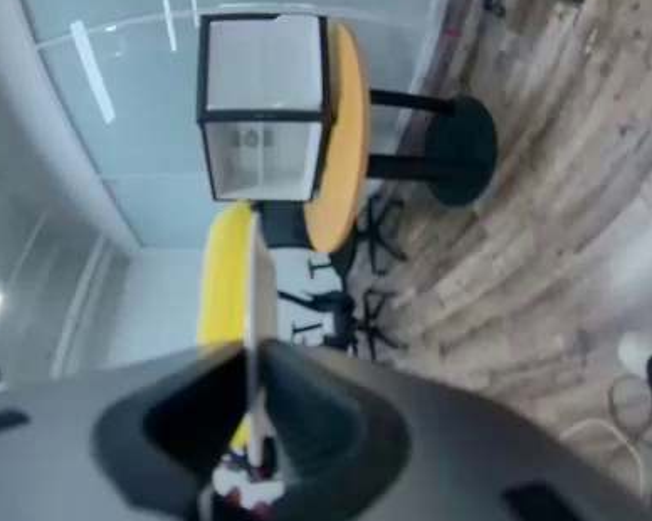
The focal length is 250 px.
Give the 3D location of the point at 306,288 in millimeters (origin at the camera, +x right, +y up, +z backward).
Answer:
(-180, -269, -2470)

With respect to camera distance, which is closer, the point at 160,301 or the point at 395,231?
the point at 395,231

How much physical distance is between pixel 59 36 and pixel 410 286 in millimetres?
2586

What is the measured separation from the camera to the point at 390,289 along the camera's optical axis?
1924 millimetres

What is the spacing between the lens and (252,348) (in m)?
0.106

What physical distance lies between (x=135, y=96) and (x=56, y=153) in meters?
0.931

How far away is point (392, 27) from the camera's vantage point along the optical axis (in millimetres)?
1024

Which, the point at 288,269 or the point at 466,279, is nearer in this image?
the point at 466,279

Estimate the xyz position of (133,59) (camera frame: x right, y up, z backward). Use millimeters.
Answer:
(-958, 1056, -808)

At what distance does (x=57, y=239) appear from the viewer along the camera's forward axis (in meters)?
1.812

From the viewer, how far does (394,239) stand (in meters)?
1.868

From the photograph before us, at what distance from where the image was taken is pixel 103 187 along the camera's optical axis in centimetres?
146.7

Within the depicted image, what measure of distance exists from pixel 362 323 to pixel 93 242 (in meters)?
2.884

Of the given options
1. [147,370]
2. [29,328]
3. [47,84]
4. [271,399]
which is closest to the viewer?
[147,370]

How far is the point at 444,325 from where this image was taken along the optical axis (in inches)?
54.12

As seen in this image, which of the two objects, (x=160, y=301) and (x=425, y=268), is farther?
(x=160, y=301)

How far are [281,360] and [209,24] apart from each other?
3.221 feet

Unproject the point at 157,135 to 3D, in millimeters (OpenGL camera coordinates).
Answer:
(-1054, 797, -1241)

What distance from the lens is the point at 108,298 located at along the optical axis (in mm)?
2060

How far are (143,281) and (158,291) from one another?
0.239 m

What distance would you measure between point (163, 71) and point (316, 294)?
176.8cm

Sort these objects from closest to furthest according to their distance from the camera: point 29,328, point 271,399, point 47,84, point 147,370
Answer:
1. point 147,370
2. point 271,399
3. point 47,84
4. point 29,328

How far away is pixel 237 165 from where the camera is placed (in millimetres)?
1072
